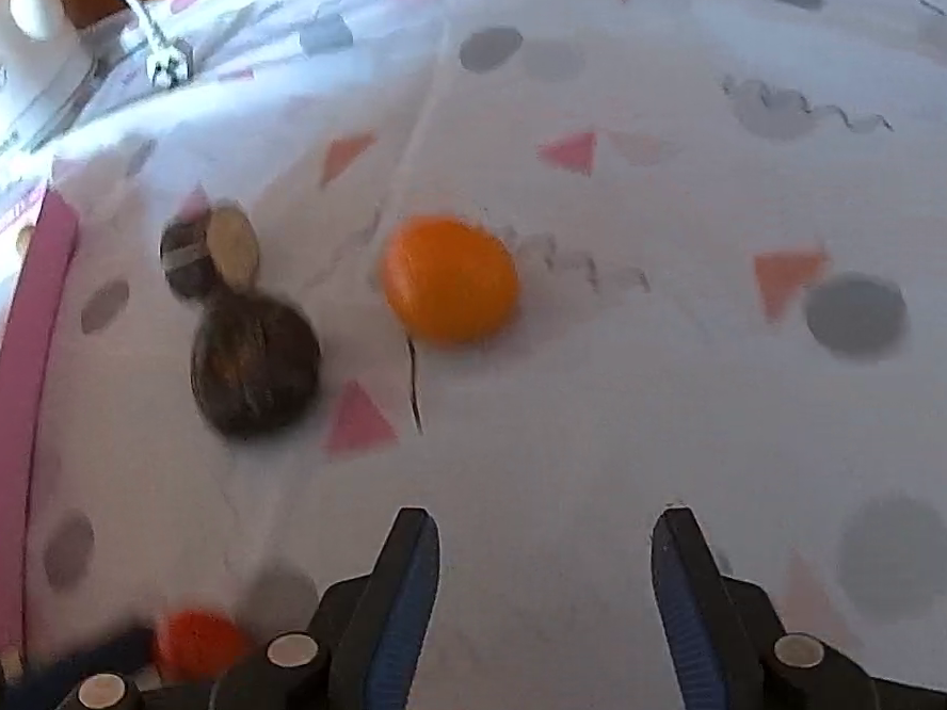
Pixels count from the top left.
**Question:** How far away does the orange fruit seen at <448, 277> sit from the point where this was shot?
1. 28.6 centimeters
2. 17.9 centimeters
**Answer:** 2. 17.9 centimeters

**Question:** Ignore everything else; how wide is the orange fruit seen at <448, 277>?
1. 3.9 centimeters
2. 8.1 centimeters
3. 1.9 centimeters
4. 0.9 centimeters
**Answer:** 1. 3.9 centimeters

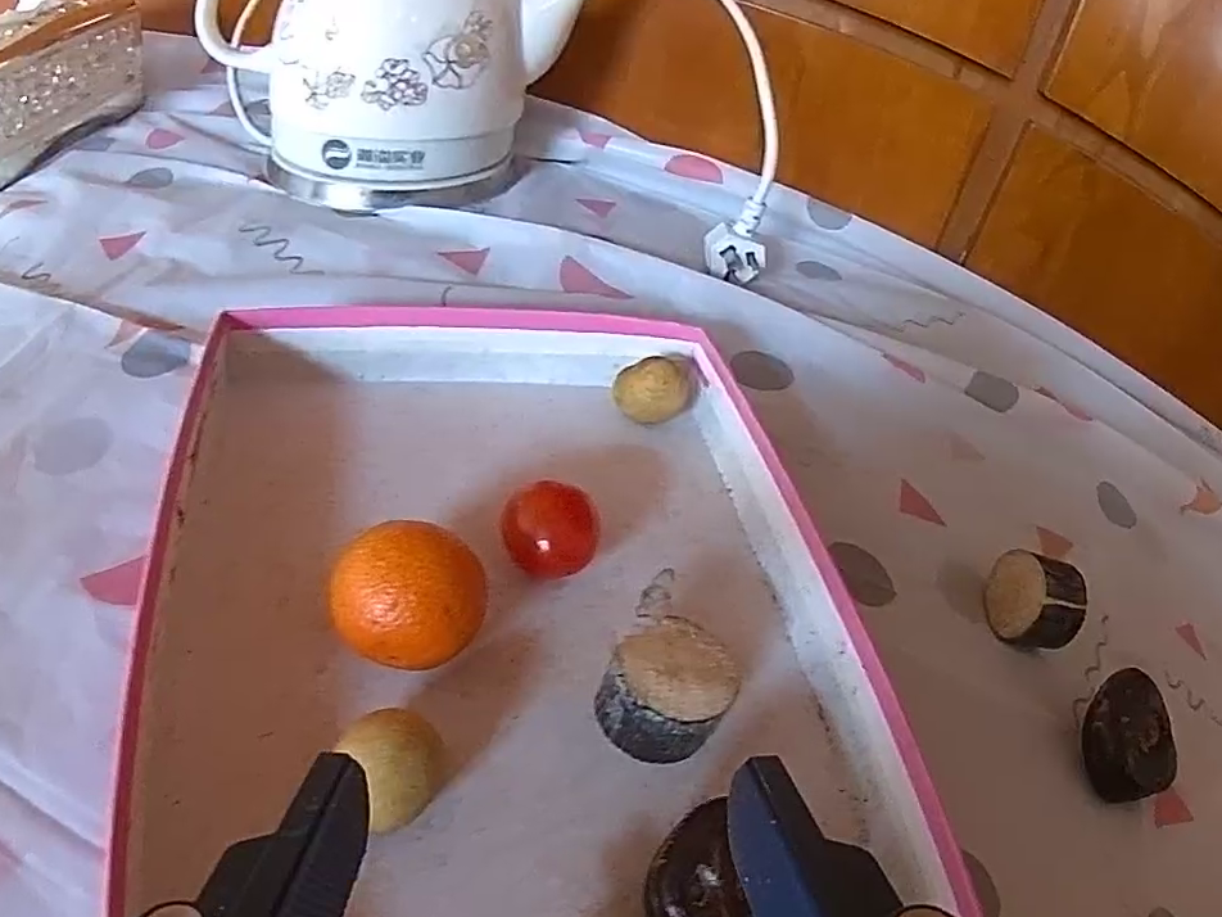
**Question:** How far away does the white teapot sit from the point where this was shot?
1. 33.6 centimeters
2. 105.2 centimeters
3. 19.0 centimeters
4. 59.5 centimeters
**Answer:** 1. 33.6 centimeters

**Question:** Ignore everything else; how wide is the tomato seen at <548, 522>?
1. 5.2 centimeters
2. 2.8 centimeters
**Answer:** 2. 2.8 centimeters

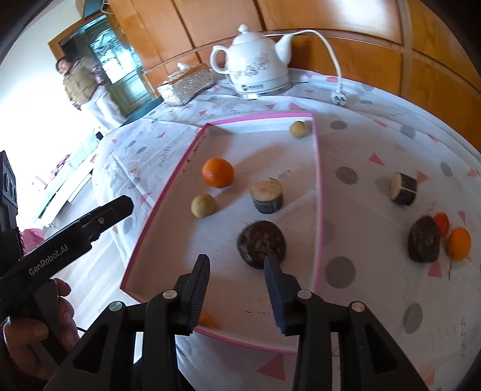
**Question:** How far away does the orange fruit seen at <218, 171> sit from the point where this was shot?
1. 11.5 centimeters
2. 21.2 centimeters
3. 39.3 centimeters
**Answer:** 2. 21.2 centimeters

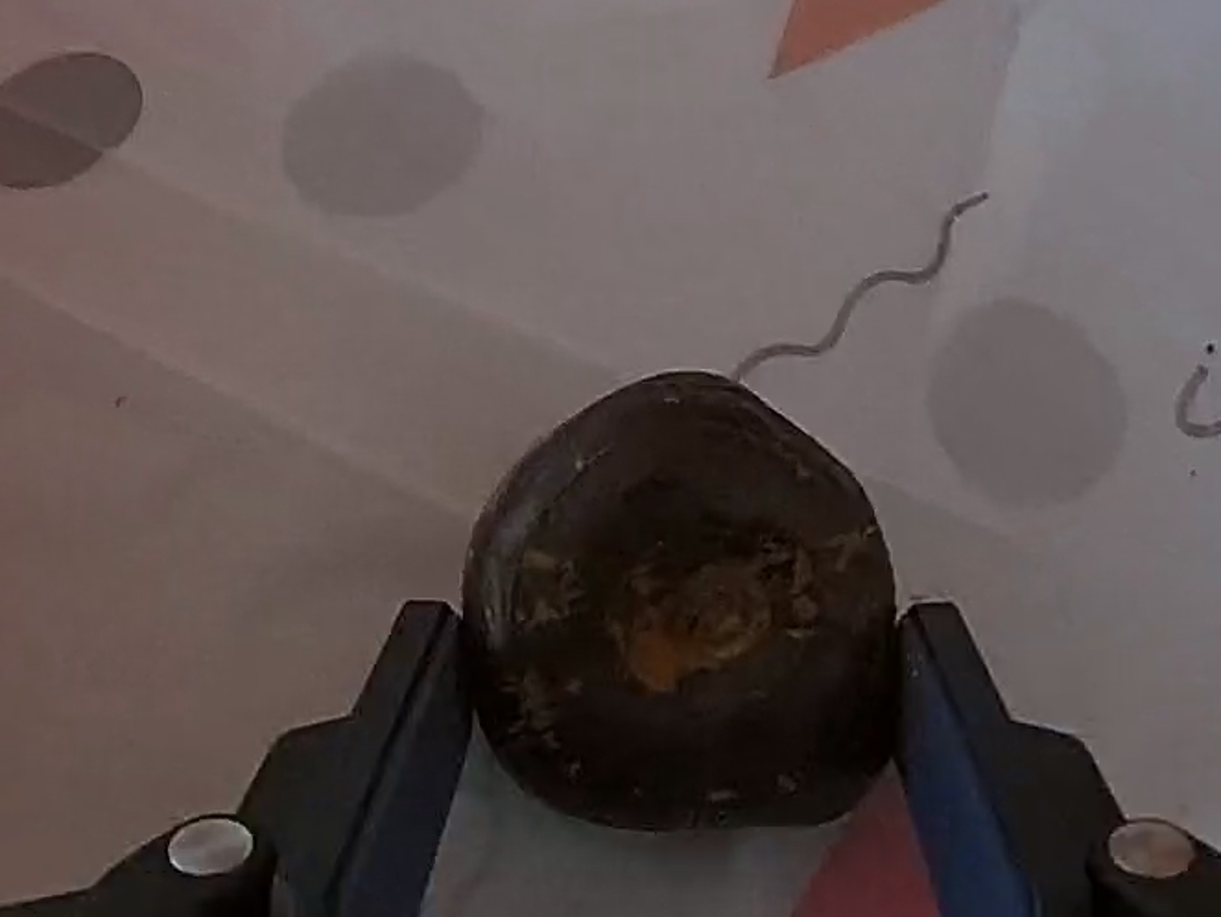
**Question:** How far away does the dark round fruit seen at <675, 569> sit from the point where this was shot?
1. 2.5 centimeters
2. 23.4 centimeters
3. 5.3 centimeters
4. 11.1 centimeters
**Answer:** 4. 11.1 centimeters

